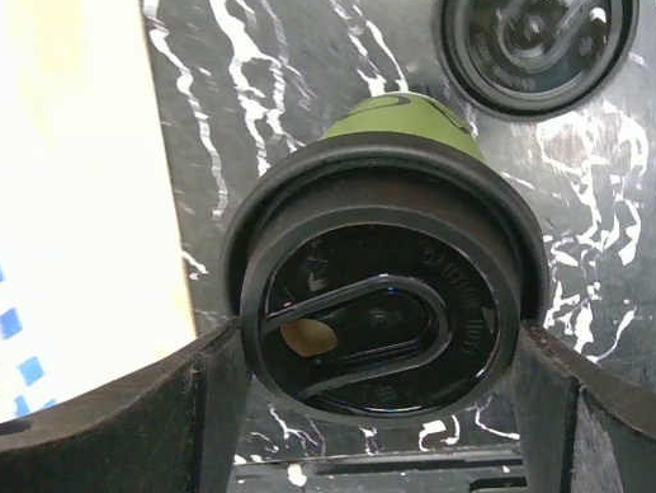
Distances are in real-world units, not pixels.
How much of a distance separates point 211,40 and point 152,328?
0.541 feet

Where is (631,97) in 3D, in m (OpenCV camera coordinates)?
(0.143, -0.071, 0.244)

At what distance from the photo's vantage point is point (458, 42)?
0.772ft

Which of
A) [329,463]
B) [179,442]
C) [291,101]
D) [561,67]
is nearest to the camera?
[179,442]

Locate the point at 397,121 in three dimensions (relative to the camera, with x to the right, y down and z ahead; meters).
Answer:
(0.021, -0.037, 0.162)

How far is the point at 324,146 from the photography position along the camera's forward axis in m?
0.133

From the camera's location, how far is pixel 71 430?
0.079 metres

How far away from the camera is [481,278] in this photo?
0.127m

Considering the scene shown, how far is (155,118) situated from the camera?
30.6 centimetres

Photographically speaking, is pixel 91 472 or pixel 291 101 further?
pixel 291 101

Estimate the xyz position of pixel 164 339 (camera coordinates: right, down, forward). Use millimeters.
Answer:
(-98, 57, 349)

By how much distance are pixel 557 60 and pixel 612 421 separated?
19.9cm

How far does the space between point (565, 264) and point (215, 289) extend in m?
0.207

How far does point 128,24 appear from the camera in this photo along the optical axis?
11.28 inches

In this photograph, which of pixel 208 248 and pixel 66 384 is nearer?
pixel 66 384

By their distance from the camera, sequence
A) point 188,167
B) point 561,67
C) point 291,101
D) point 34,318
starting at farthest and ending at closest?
point 188,167, point 291,101, point 34,318, point 561,67

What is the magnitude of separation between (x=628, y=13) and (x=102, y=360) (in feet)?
0.973

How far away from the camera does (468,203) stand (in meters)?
0.128

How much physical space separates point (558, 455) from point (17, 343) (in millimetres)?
225

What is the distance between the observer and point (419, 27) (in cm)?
25.5

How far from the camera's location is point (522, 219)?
12.8 centimetres

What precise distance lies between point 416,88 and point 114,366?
213mm

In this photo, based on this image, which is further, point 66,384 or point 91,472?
point 66,384
